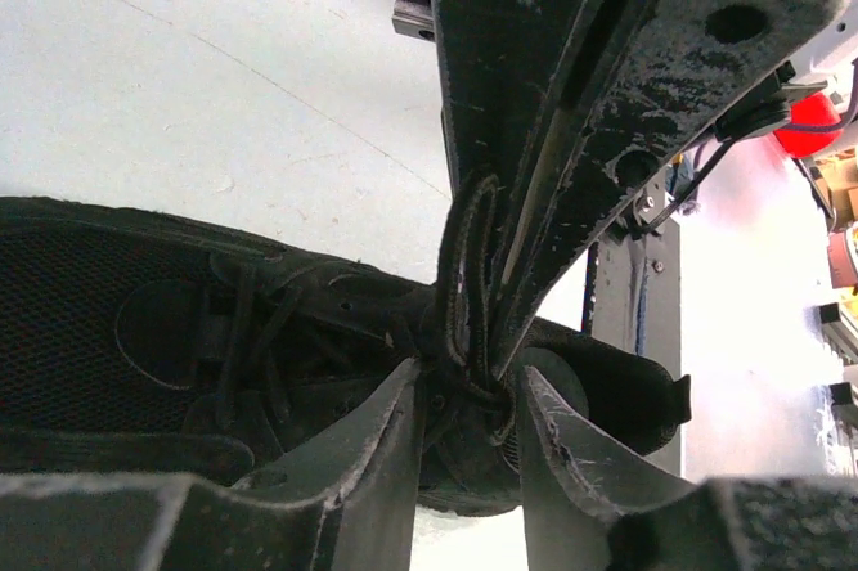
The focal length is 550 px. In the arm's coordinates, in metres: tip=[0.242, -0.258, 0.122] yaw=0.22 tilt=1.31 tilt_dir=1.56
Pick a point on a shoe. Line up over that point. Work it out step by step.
Shoe: pixel (155, 344)
Spot straight below the gripper: (284, 423)
Gap right in the image ≈ -0.067 m
Gap up in the image ≈ 0.006 m
Image right, in the arm's axes = (cos(yaw), sin(yaw)) = (cos(0.22), sin(0.22)) = (0.976, 0.218)
Image up, in the arm's axes = (-sin(yaw), cos(yaw)) = (-0.218, 0.976)
Move = gap right × image right + gap up × image up = -0.067 × (0.976, 0.218) + 0.006 × (-0.218, 0.976) = (-0.067, -0.009) m
Goal = tip + move = (0.242, -0.258) + (-0.067, -0.009) = (0.175, -0.267) m
Distance to move = √((-0.067)² + (-0.009)²) = 0.068 m
Lined up before the move (within 0.02 m)? 0.068 ≥ 0.02, so no
